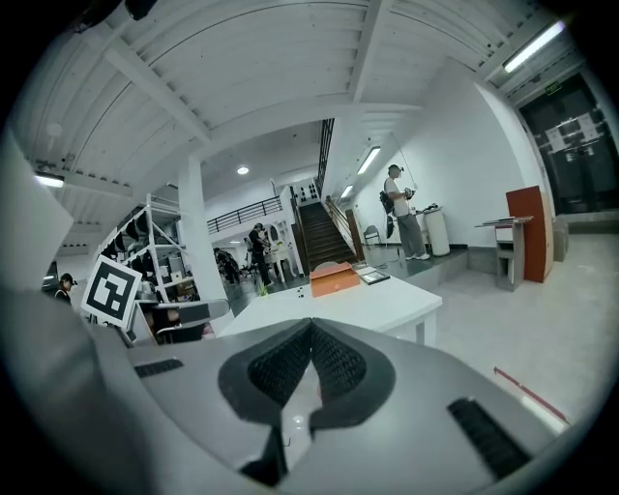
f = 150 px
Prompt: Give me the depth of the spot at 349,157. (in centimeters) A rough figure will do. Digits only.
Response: 319

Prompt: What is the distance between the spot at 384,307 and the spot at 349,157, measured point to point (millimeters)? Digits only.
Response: 3730

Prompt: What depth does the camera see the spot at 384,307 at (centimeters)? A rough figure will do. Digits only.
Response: 43

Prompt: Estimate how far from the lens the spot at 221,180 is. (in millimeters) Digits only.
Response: 6956

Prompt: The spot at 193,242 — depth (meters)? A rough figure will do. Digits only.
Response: 1.51

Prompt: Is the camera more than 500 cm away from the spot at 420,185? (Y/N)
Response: N

